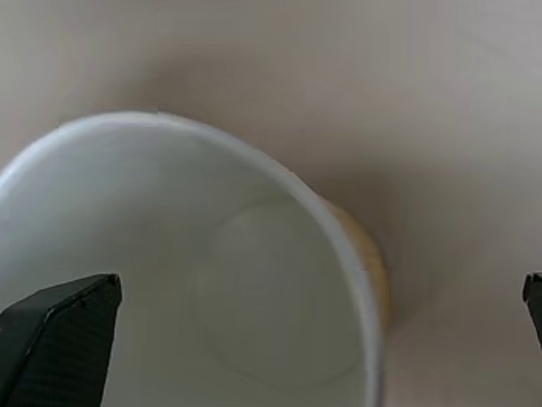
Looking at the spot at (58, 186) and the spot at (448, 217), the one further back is the spot at (448, 217).
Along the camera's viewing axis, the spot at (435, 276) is 16 centimetres out.
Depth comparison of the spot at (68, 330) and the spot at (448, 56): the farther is the spot at (448, 56).
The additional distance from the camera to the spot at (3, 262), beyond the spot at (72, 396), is 4 centimetres.
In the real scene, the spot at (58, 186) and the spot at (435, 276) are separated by 10 centimetres, point to point.
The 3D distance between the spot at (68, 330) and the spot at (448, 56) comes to 12 centimetres.
